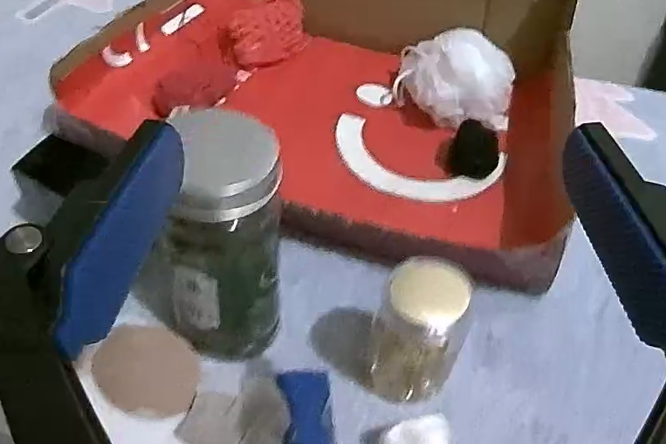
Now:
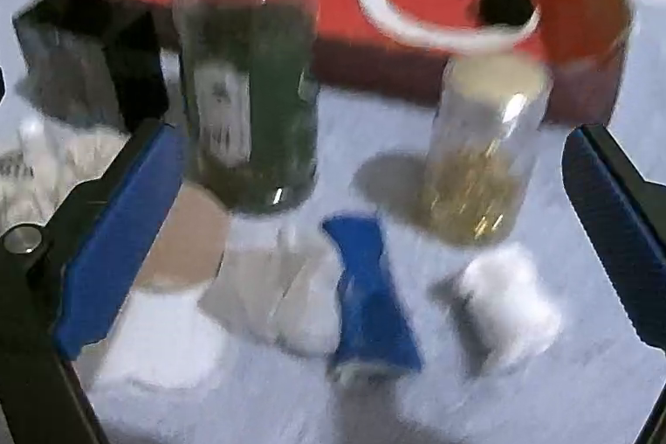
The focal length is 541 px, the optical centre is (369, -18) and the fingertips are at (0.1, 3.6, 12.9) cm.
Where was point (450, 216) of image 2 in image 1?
[386, 381]
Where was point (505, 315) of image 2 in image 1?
out of view
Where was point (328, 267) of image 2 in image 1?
[278, 419]
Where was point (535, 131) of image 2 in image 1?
[464, 327]
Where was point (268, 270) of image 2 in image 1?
[230, 416]
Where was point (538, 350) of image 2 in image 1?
out of view
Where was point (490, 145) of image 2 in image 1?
[419, 345]
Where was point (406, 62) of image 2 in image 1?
[367, 229]
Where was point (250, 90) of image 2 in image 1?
[218, 287]
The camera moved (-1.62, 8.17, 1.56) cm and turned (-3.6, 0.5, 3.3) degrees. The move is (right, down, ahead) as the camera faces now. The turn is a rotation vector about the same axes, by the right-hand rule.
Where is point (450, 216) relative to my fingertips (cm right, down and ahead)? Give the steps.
In image 1: (386, 381)
Lens distortion: too large to triangulate
Depth ≈ 20.0 cm
Right of the camera ≈ 3.2 cm
Down from the camera ≈ 9.3 cm
From the fingertips = (right, down, depth) − fingertips = (3.2, 9.3, 20.0) − (0.1, 3.6, 12.9) = (3.1, 5.7, 7.1) cm
Between the fingers? no
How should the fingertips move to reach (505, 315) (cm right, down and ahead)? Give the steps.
In image 1: out of view, so can't triangulate
Depth ≈ 15.3 cm
Right of the camera ≈ 4.6 cm
Down from the camera ≈ 11.2 cm
From the fingertips = (right, down, depth) − fingertips = (4.6, 11.2, 15.3) − (0.1, 3.6, 12.9) = (4.5, 7.6, 2.4) cm
Between the fingers? no
